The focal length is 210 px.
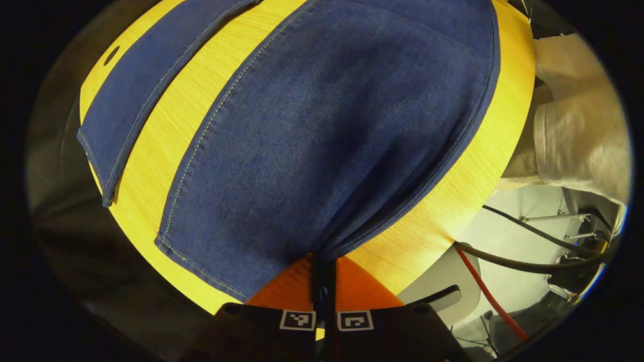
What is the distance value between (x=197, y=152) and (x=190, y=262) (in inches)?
4.11

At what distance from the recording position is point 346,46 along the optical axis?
4.58 inches

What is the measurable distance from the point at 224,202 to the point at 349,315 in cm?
11.2

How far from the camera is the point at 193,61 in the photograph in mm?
130

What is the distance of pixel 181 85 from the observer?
0.435 feet

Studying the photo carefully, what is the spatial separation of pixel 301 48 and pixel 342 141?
0.285 ft

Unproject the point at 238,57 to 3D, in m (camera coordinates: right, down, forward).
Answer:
(-0.068, -0.111, 0.126)

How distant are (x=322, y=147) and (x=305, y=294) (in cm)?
9.5

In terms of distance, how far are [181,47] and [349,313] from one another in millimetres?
268

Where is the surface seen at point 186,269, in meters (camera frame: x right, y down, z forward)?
(-0.121, 0.090, 0.137)

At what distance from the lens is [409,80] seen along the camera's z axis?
11.4cm

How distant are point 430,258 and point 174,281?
0.776 feet

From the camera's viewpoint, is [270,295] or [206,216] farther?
[206,216]

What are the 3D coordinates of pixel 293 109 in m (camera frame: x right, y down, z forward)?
(-0.018, -0.052, 0.123)

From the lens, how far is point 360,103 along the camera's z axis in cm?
11.9

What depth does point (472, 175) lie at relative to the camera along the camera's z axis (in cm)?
11.7

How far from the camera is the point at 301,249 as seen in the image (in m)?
0.128

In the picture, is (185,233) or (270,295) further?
(185,233)

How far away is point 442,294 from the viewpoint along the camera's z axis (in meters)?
0.214

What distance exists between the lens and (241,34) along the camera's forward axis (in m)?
0.124
